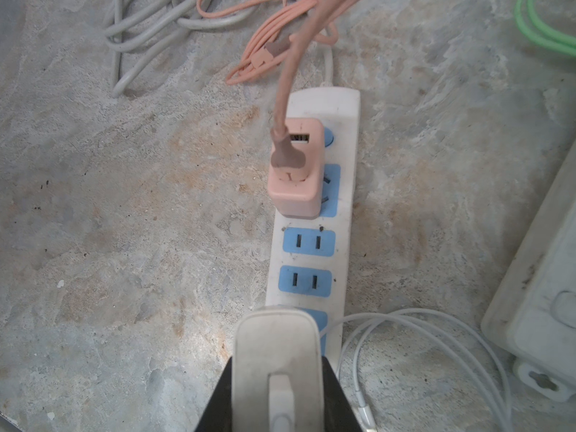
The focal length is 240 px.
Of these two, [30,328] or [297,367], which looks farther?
[30,328]

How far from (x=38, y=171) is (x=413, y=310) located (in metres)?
0.392

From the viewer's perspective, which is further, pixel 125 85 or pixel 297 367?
pixel 125 85

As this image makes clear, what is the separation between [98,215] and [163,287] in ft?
0.337

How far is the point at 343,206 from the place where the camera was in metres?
0.163

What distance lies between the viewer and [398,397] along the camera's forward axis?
0.161 meters

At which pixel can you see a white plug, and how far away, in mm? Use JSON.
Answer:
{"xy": [277, 344], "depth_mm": 83}

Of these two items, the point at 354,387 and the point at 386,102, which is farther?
the point at 386,102

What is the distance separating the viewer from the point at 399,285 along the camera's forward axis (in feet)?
0.569

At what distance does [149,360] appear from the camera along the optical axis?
200 millimetres

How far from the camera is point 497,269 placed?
0.537 ft

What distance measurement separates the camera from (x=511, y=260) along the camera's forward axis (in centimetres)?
16.3

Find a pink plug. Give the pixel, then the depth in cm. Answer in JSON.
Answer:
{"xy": [295, 172], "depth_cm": 11.7}

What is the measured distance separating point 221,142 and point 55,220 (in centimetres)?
19.6

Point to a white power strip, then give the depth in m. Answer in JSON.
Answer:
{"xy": [321, 101], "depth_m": 0.177}

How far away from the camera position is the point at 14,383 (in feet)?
0.737

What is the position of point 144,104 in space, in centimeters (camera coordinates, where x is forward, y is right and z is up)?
(25.0, -14.7, 10.5)

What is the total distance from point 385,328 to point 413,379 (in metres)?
0.034

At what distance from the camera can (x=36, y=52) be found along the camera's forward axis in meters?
0.298

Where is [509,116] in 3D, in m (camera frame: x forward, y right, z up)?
(0.179, 0.156, 0.065)
